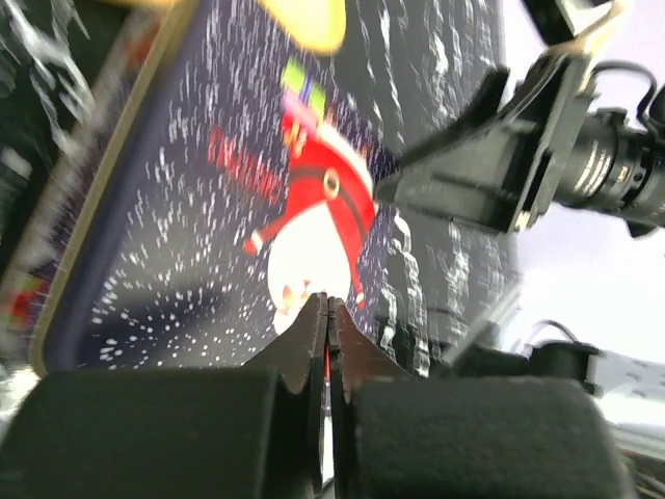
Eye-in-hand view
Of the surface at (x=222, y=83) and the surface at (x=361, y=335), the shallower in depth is the surface at (x=361, y=335).
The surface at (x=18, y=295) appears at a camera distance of 6 in.
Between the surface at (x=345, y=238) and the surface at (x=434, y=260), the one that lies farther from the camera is the surface at (x=434, y=260).
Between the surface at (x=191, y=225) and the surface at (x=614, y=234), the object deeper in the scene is the surface at (x=614, y=234).
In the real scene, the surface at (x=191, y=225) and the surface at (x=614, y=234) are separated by 29 in, point to point.
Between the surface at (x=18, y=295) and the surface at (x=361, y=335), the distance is 5 in.
